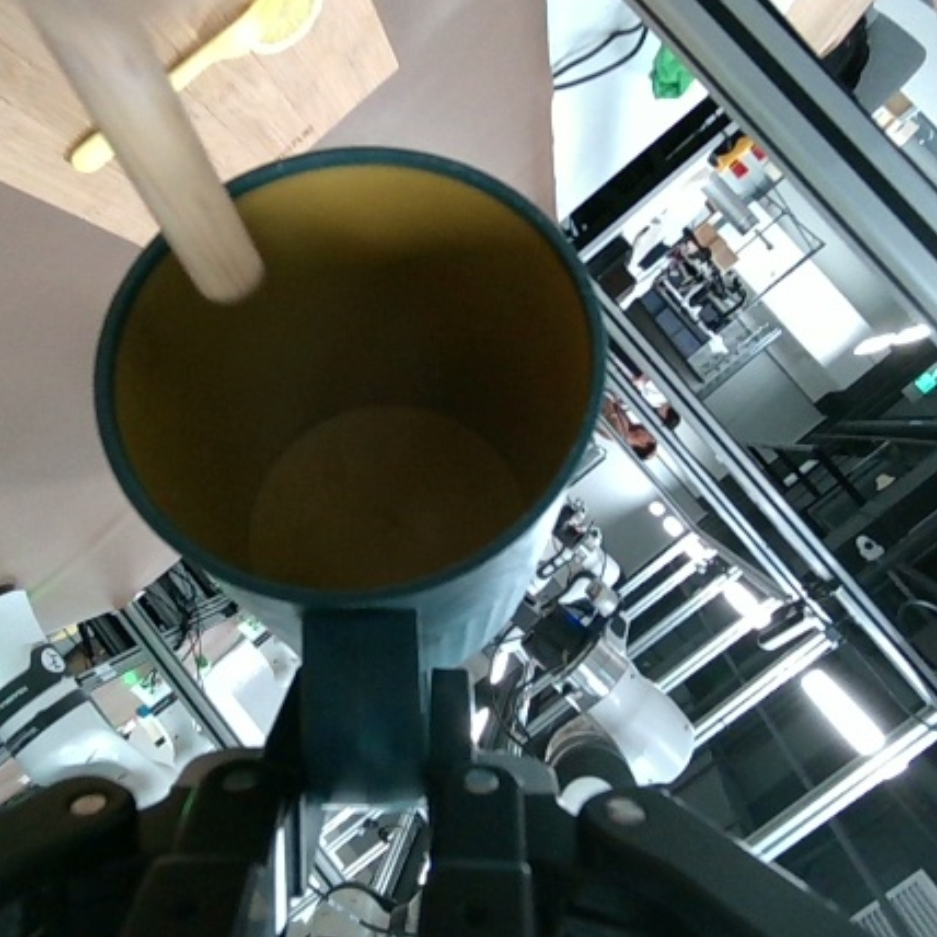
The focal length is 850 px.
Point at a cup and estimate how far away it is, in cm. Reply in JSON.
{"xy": [355, 443], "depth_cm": 20.8}
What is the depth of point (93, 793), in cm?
11.0
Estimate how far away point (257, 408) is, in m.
0.187
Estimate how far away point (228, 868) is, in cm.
9.1
